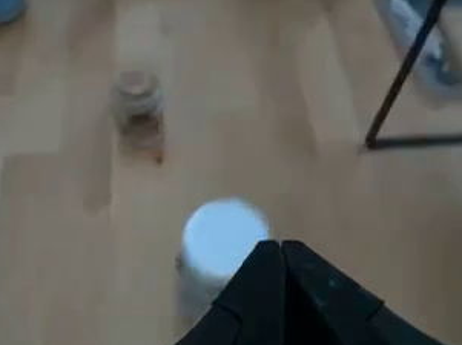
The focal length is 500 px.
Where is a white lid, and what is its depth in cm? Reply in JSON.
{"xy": [224, 230], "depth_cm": 26.2}
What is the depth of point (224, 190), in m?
0.401
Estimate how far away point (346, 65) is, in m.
0.488
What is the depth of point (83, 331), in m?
0.333
